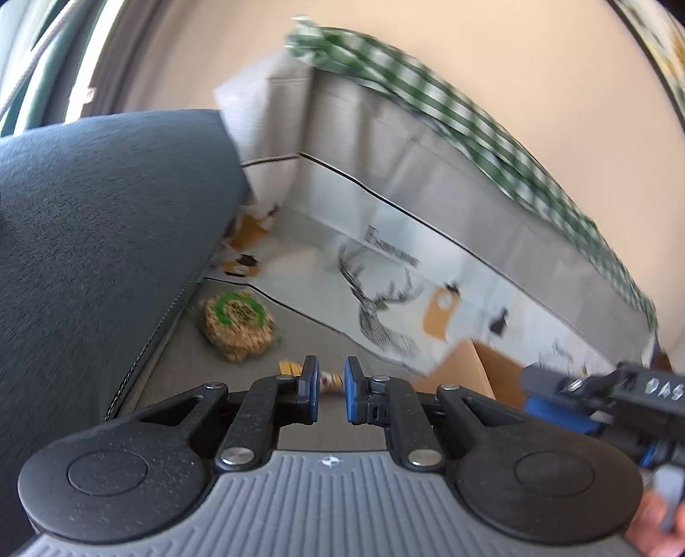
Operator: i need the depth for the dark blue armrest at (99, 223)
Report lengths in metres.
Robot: around 0.131 metres
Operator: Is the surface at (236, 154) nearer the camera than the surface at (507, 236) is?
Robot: yep
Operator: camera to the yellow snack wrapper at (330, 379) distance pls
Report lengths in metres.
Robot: around 0.331 metres
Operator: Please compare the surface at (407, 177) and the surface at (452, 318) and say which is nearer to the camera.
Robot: the surface at (407, 177)
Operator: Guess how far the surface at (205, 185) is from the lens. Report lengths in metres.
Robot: around 0.274 metres
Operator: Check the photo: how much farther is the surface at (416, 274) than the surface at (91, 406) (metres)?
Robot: around 0.487 metres
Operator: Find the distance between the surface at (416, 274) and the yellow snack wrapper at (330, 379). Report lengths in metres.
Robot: around 0.351 metres
